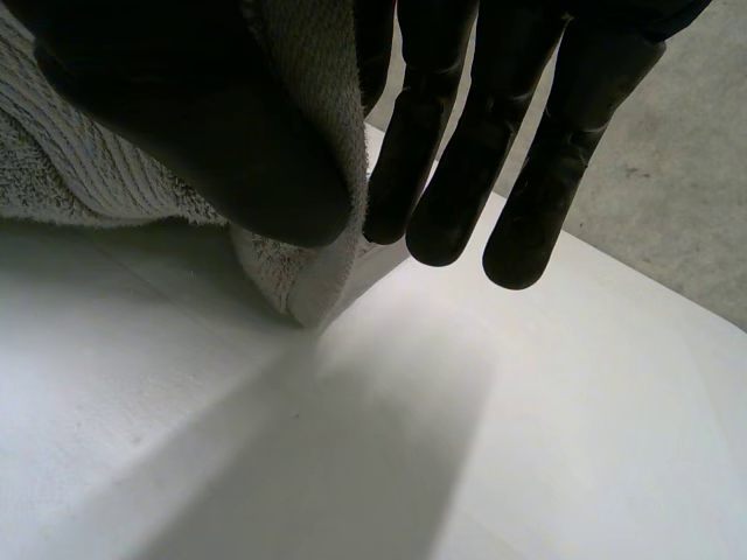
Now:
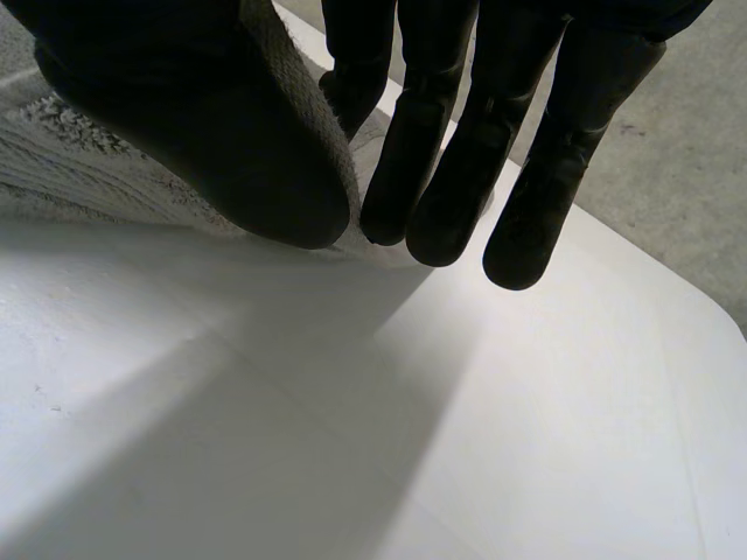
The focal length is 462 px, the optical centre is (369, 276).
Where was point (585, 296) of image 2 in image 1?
[620, 337]
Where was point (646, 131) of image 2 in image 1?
[650, 173]
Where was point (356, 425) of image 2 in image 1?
[451, 481]
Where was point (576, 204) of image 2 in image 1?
[591, 245]
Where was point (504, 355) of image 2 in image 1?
[562, 402]
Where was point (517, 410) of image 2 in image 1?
[584, 454]
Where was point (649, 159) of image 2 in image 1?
[656, 198]
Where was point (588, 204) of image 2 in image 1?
[602, 244]
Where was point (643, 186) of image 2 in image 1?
[654, 223]
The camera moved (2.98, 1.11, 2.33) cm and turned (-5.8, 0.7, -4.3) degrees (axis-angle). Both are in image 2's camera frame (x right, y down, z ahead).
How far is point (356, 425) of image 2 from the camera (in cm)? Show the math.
Match in image 1: (451, 481)
Lens distortion: small
Without the rotation = (451, 481) rotated by (5.8, -0.7, 4.3) degrees = (429, 432)
Parallax in x = 429 − 356 = 73 px
Pixels from centre = 429 − 369 = 60 px
Depth = (focal length × move right − pixels from centre × move ahead) ÷ parallax = (462 × 2.98 − 60 × 2.33) ÷ 73 = (1376.76 − 139.8) ÷ 73 = 1236.96 ÷ 73 = 16.9 cm
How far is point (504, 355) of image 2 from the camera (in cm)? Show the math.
Match in image 1: (562, 402)
Lens distortion: small
Without the rotation = (562, 402) rotated by (5.8, -0.7, 4.3) degrees = (543, 366)
Parallax in x = 543 − 504 = 39 px
Pixels from centre = 543 − 369 = 174 px
Depth = (focal length × move right − pixels from centre × move ahead) ÷ parallax = (462 × 2.98 − 174 × 2.33) ÷ 39 = (1376.76 − 405.42) ÷ 39 = 971.34 ÷ 39 = 24.9 cm
